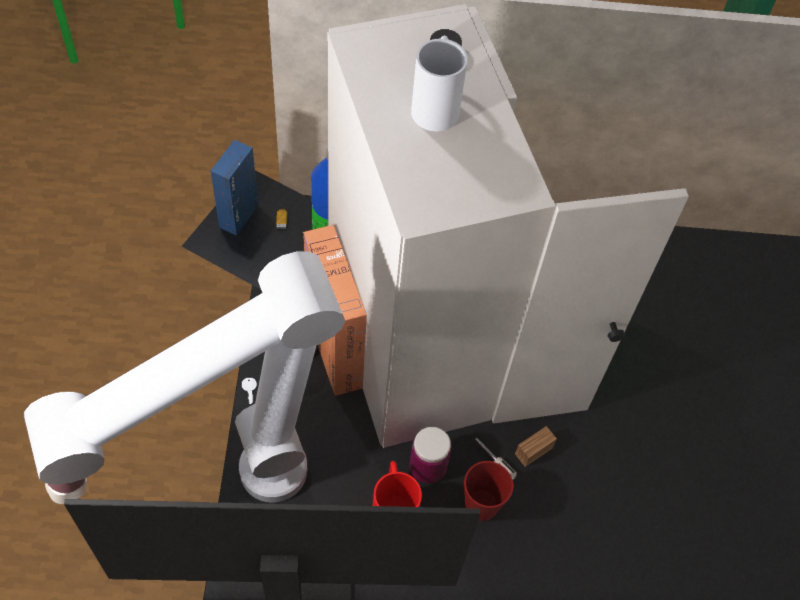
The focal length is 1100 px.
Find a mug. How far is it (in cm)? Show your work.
Pixel: (438, 91)
Edge pixels: (435, 130), (444, 36)
Span in pixels = sqrt((444 - 435)^2 + (130 - 36)^2) = 94 px
Real span: about 12.8 cm
Depth = focal length * real span / span in pixels = 1100 * 12.8 / 94 = 149.8 cm
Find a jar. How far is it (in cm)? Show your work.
Pixel: (430, 455)
Edge pixels: (411, 451), (448, 458)
Span in pixels = sqrt((448 - 411)^2 + (458 - 451)^2) = 38 px
Real span: about 6.6 cm
Depth = focal length * real span / span in pixels = 1100 * 6.6 / 38 = 191.1 cm
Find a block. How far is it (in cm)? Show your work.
Pixel: (535, 446)
Edge pixels: (518, 458), (552, 434)
Span in pixels = sqrt((552 - 518)^2 + (458 - 434)^2) = 42 px
Real span: about 7.7 cm
Depth = focal length * real span / span in pixels = 1100 * 7.7 / 42 = 201.7 cm
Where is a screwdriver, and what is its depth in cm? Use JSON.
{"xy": [498, 459], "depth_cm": 200.7}
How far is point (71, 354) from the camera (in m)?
3.13
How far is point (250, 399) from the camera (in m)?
2.06
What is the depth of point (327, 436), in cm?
203.4
